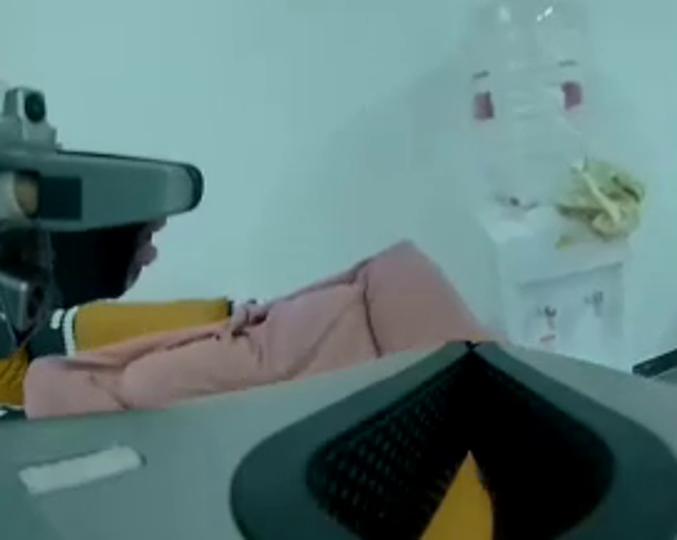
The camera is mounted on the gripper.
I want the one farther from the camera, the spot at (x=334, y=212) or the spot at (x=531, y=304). spot at (x=334, y=212)
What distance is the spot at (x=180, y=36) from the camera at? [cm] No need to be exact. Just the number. 98
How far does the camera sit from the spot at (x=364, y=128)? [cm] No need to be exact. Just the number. 96
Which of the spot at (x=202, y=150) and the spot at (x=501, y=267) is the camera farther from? spot at (x=202, y=150)
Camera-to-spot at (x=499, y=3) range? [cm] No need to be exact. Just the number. 57
